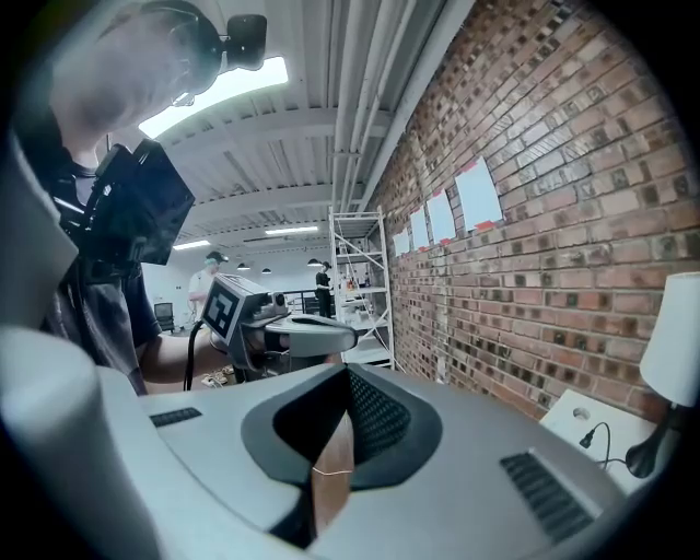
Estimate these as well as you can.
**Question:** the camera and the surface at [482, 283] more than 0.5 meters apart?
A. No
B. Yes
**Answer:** B.

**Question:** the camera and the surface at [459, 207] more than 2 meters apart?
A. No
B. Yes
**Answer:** A.

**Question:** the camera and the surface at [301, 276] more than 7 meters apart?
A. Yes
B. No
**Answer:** B.

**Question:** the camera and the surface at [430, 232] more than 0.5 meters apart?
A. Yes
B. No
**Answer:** A.

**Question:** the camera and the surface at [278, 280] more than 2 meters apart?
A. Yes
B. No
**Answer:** A.

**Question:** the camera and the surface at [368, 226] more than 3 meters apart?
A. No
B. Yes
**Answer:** A.

